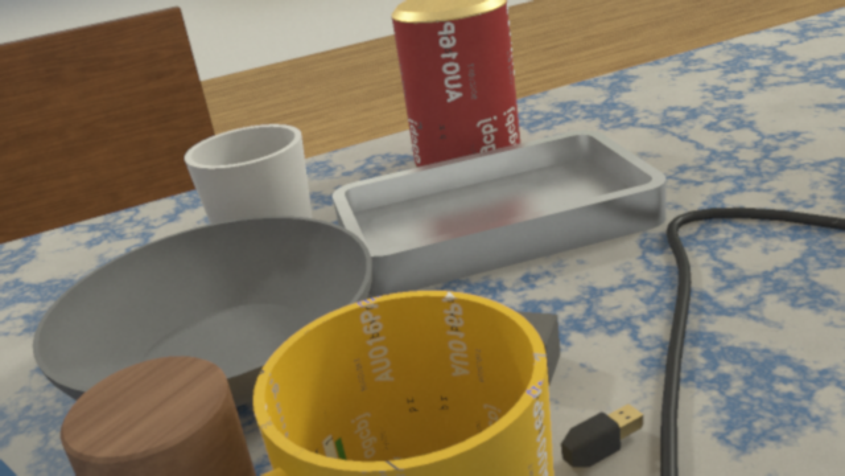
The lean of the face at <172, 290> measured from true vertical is 50°.
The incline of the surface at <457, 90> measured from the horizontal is 90°.
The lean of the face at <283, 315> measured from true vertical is 90°.
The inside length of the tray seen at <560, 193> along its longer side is 159 millimetres.
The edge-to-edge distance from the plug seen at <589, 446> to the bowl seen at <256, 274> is 98 millimetres.
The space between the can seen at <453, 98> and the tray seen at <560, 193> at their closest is 12 millimetres.
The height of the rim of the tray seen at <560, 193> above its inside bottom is 16 millimetres.
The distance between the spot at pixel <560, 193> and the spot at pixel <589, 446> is 221 millimetres.
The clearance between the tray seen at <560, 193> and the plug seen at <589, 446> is 137 millimetres.
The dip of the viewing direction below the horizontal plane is 26°.
